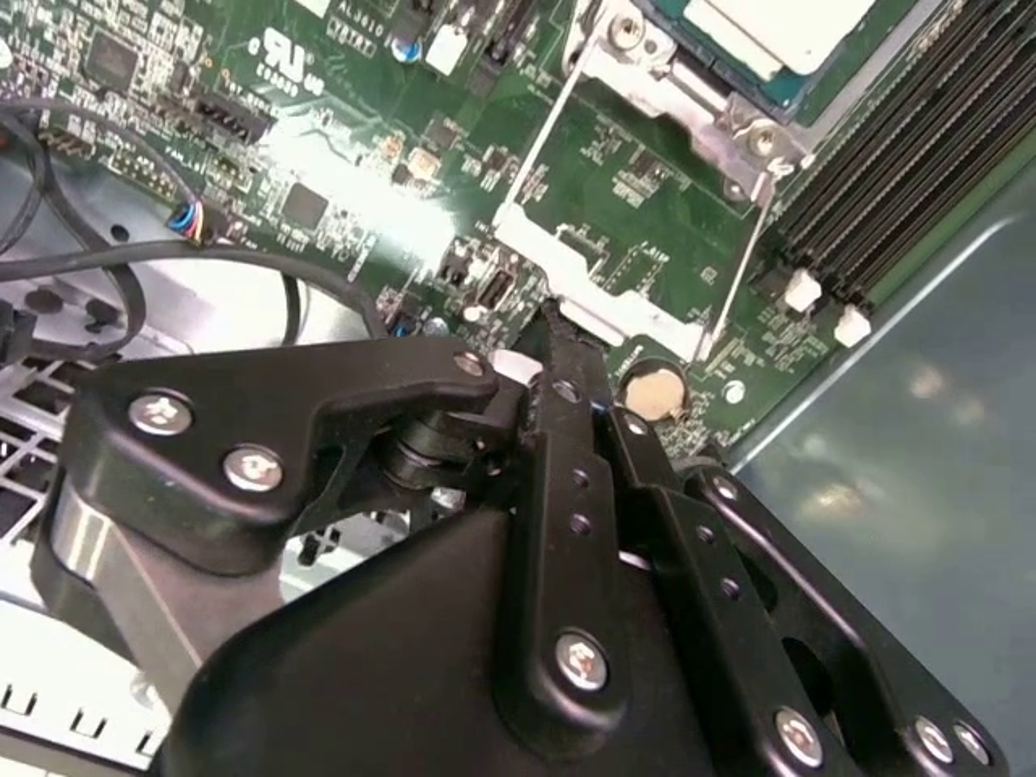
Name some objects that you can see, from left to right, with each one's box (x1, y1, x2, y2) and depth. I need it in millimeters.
green circuit board: [0, 0, 913, 456]; 180 mm
black cable: [0, 241, 387, 337]; 186 mm
black cable: [0, 97, 199, 201]; 170 mm
black cable: [31, 154, 147, 361]; 188 mm
black cable: [282, 274, 303, 346]; 203 mm
computer processor: [636, 0, 876, 121]; 156 mm
black memory slot: [779, 0, 1007, 243]; 169 mm
black memory slot: [803, 5, 1036, 272]; 164 mm
black memory slot: [840, 39, 1036, 283]; 165 mm
black memory slot: [856, 99, 1036, 288]; 173 mm

